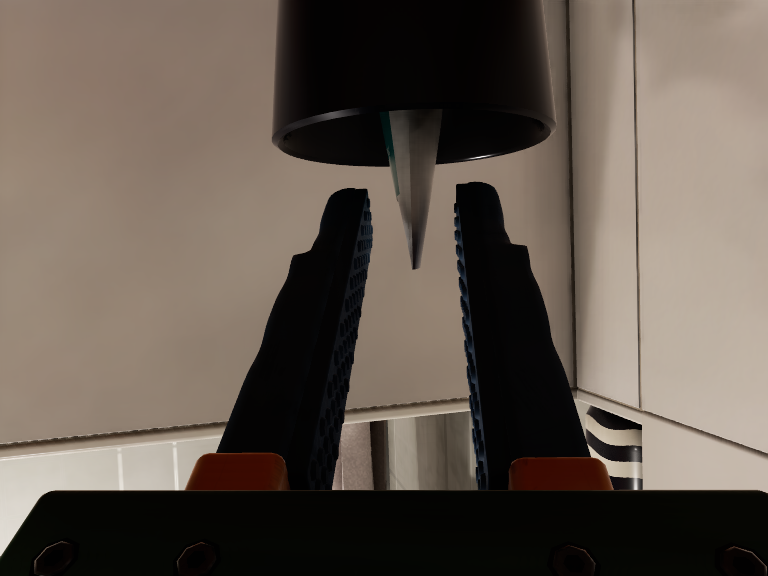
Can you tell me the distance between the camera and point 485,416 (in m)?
0.086

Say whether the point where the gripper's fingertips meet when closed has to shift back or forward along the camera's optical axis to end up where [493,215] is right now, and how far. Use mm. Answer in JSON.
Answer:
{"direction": "back", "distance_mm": 25}

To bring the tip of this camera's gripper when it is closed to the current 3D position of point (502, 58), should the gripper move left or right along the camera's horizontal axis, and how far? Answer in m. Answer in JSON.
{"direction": "right", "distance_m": 0.018}

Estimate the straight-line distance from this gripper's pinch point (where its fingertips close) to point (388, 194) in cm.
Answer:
17.4

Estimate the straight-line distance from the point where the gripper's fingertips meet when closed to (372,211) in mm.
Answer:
171

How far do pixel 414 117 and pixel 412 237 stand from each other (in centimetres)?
3.0

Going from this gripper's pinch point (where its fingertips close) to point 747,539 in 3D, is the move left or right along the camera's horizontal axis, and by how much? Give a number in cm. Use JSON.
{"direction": "right", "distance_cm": 2.6}

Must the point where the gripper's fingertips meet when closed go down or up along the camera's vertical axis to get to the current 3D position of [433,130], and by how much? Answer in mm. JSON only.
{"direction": "up", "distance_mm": 19}

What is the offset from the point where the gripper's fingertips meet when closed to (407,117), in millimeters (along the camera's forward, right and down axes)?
(-25, -3, -20)

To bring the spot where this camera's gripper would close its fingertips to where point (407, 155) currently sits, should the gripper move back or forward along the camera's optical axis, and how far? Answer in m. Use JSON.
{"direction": "back", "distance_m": 0.024}

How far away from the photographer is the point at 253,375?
0.319 ft

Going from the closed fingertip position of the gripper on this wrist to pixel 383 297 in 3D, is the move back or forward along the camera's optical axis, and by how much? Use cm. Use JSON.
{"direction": "forward", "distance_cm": 17.2}

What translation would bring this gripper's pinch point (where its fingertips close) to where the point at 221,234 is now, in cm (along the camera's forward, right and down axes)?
(14.8, -9.7, -0.7)

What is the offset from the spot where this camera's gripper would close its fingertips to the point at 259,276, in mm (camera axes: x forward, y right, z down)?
(154, -78, 15)

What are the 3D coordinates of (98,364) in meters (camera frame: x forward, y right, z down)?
(0.301, -0.149, 0.040)

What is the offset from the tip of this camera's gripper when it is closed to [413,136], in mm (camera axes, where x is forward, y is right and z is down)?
(-24, -1, -16)

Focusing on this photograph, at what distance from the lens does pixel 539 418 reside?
0.274 feet

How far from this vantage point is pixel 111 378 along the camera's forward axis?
0.994 ft
